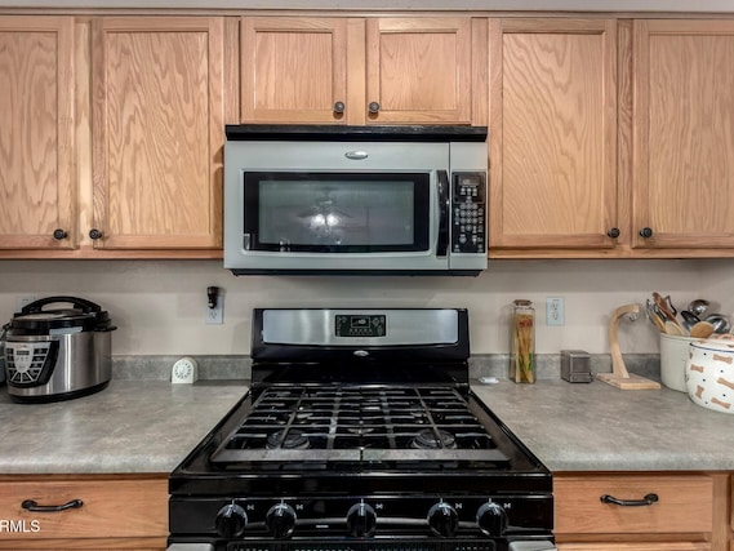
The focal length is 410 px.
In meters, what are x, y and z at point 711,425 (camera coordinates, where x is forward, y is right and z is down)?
(1.20, 0.99, 0.43)

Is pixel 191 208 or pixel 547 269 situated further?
pixel 547 269

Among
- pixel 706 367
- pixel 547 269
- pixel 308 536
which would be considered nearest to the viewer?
pixel 308 536

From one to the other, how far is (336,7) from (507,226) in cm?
95

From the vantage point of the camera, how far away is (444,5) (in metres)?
1.40

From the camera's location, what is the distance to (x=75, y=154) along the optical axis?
4.50ft

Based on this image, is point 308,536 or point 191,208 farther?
point 191,208

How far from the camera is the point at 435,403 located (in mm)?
1366

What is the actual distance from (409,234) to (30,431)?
123 centimetres

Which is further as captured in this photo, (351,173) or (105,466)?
(351,173)

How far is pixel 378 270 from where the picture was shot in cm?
135

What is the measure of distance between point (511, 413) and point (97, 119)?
167cm

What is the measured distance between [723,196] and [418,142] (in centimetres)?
107

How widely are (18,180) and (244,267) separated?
826mm

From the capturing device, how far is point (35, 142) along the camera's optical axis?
136cm

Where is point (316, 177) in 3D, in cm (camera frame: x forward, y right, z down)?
(133, -16, -32)

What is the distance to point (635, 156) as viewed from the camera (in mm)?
1419

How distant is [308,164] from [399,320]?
67cm

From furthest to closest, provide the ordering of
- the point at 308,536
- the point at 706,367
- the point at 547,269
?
the point at 547,269, the point at 706,367, the point at 308,536

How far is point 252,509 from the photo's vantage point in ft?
3.01

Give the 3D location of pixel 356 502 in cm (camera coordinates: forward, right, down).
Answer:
(92, -2, 51)

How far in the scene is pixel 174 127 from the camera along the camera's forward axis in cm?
138

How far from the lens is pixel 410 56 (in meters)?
1.40
